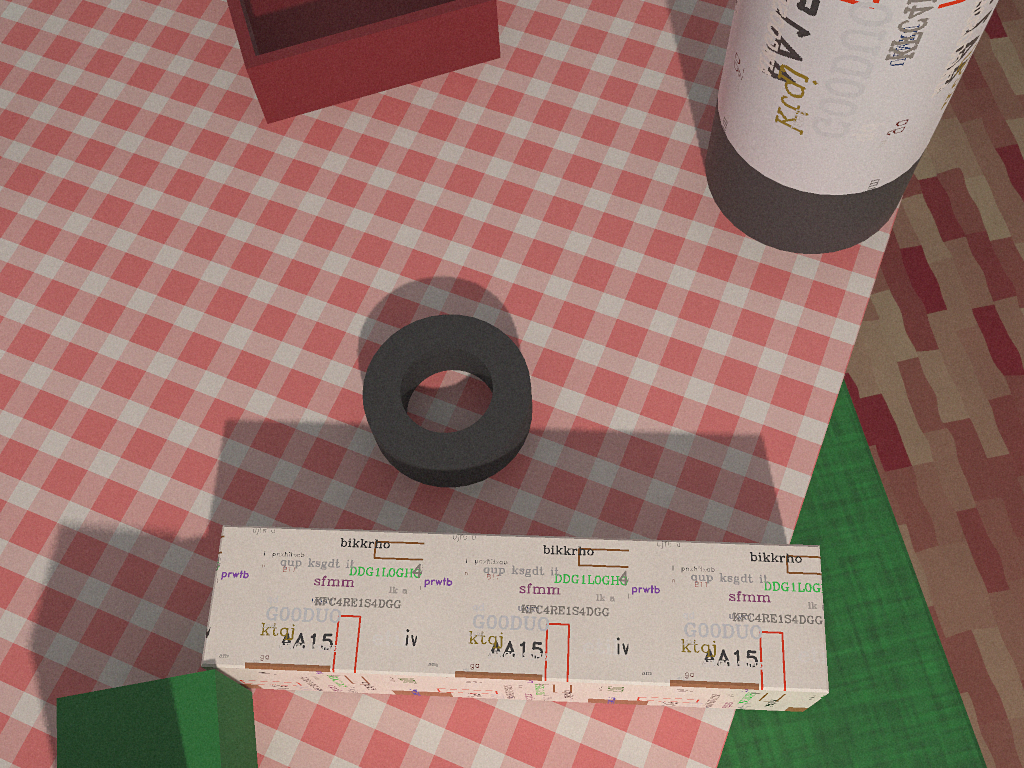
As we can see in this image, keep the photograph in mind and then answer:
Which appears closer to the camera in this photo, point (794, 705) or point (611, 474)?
point (794, 705)

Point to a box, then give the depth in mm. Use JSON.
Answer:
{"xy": [520, 617], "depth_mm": 334}

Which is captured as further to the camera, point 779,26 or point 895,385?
point 895,385

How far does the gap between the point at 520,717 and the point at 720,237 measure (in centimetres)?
19.2

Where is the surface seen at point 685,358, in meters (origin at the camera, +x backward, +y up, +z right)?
(-0.409, 0.009, 0.063)

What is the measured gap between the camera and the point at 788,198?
396 mm

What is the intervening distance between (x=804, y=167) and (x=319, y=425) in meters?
0.190

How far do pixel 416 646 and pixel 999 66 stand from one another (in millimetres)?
1459

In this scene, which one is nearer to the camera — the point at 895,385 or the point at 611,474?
the point at 611,474

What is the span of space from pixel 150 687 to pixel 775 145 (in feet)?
0.851

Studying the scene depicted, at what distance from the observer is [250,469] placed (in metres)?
0.399

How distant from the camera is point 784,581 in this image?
13.17 inches

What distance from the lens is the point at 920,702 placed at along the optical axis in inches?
14.11

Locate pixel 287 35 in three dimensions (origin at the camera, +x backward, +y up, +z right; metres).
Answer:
(-0.474, 0.146, -0.094)

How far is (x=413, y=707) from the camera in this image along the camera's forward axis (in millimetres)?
363

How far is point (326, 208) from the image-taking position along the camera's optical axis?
0.442m

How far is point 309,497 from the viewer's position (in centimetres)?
39.4

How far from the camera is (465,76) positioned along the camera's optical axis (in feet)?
1.527
